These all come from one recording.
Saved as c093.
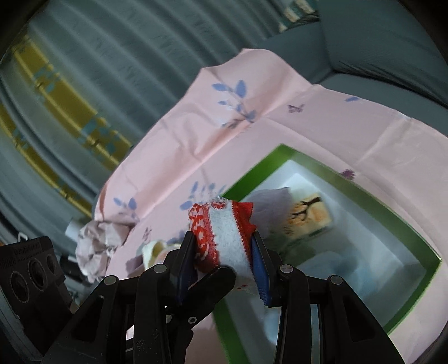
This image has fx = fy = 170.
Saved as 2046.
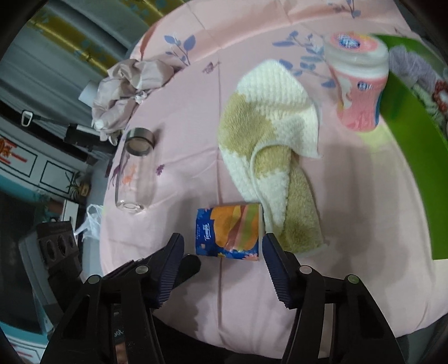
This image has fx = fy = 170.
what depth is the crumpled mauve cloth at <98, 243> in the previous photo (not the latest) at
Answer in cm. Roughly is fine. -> 59 cm.
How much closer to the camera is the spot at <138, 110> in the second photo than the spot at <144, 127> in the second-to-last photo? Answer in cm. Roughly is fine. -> 43 cm.
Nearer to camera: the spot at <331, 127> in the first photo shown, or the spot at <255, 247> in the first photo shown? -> The spot at <255, 247> in the first photo shown.
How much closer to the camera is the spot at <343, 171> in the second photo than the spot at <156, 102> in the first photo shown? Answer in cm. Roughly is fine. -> 72 cm.
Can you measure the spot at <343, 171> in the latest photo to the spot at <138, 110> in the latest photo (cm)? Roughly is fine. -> 59 cm.
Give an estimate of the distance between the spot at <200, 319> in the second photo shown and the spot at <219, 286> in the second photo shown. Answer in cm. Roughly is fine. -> 6 cm.
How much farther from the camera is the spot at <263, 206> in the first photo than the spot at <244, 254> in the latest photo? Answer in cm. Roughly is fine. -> 6 cm.
